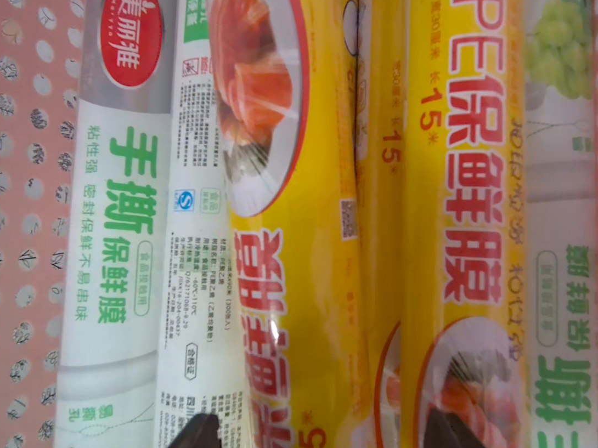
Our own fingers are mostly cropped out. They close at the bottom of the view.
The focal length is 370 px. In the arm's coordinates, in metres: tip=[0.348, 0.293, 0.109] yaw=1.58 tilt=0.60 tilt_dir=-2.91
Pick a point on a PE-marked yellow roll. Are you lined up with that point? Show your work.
PE-marked yellow roll: at (463, 187)
Spot straight below the gripper: (326, 423)
Offset right in the image: about 0.041 m
Offset up in the image: about 0.066 m
Image right, in the arm's axes = (cos(yaw), sin(yaw)) = (cos(1.58), sin(1.58)) = (-0.009, 1.000)
Image up, in the arm's axes = (-sin(yaw), cos(yaw)) = (-1.000, -0.009)
Move = offset right * image right + offset up * image up = 0.041 * (-0.009, 1.000) + 0.066 * (-1.000, -0.009) = (-0.066, 0.040) m
Goal = tip + move = (0.348, 0.293) + (-0.066, 0.040) = (0.282, 0.333) m
Distance to move = sqrt((-0.066)^2 + 0.040^2) = 0.077 m
Lined up (within 0.02 m)? 0.077 >= 0.02, so no
